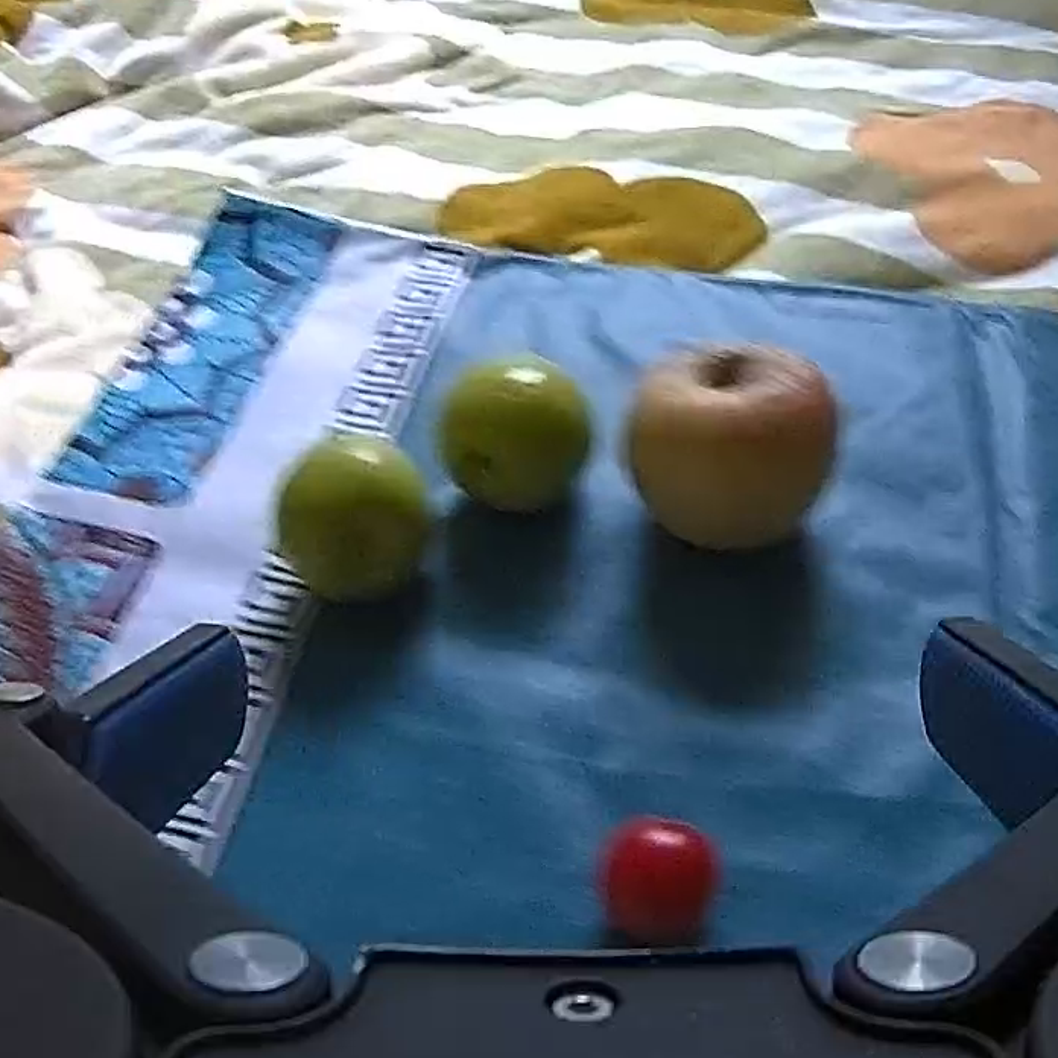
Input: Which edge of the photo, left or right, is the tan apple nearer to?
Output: right
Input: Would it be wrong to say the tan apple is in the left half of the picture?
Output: yes
